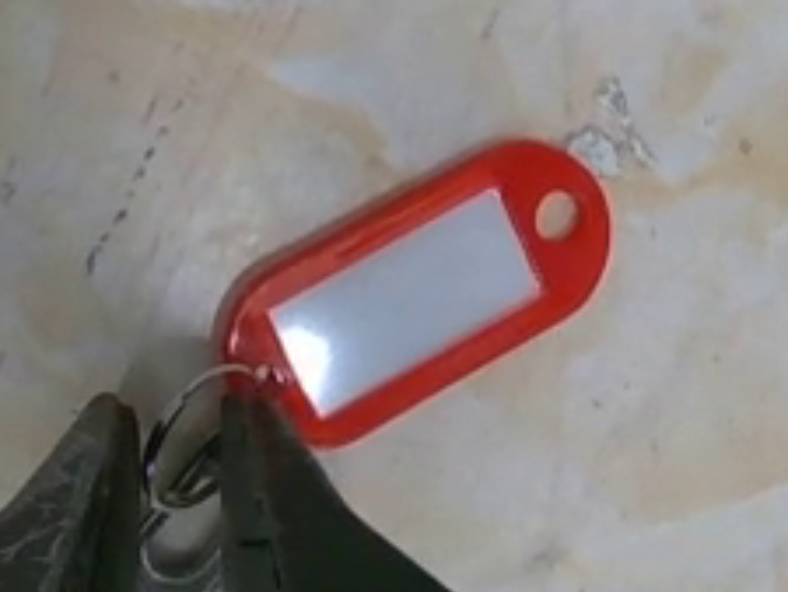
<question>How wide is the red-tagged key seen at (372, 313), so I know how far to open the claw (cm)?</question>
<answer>2.3</answer>
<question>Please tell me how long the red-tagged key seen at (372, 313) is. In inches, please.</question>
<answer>1.8</answer>
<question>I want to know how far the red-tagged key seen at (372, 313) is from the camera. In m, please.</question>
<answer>0.156</answer>
